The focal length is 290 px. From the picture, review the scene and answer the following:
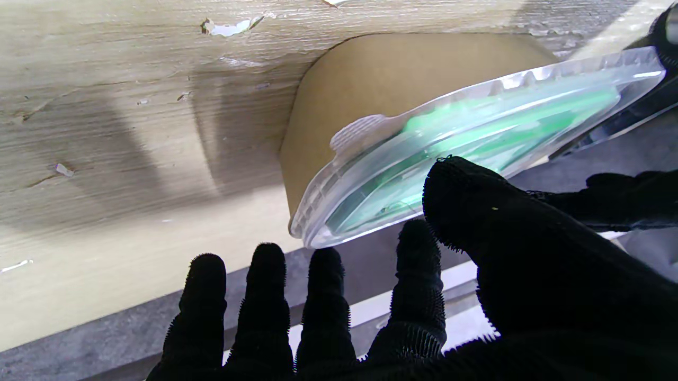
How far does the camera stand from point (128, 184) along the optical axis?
0.137 metres

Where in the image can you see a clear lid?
[476, 127]

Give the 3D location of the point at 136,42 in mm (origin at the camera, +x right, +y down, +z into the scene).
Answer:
(-53, -42, 80)

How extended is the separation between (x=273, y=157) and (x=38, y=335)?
0.374m

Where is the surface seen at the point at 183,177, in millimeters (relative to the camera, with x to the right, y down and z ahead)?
(-75, -8, 149)

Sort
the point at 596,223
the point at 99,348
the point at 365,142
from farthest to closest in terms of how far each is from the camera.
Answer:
the point at 99,348
the point at 596,223
the point at 365,142

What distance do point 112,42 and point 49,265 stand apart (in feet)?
0.585

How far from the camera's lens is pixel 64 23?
0.227 ft

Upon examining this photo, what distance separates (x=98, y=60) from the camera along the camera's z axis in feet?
0.262

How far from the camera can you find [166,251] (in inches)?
9.23

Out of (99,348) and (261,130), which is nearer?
(261,130)

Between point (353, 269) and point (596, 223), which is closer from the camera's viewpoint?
point (596, 223)

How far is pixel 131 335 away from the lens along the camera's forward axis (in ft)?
1.126

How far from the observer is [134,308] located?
14.16 inches

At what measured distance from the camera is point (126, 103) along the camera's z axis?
0.317 feet

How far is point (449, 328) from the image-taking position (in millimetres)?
395

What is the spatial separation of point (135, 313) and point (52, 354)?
9.0 cm

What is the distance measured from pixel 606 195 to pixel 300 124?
196 millimetres
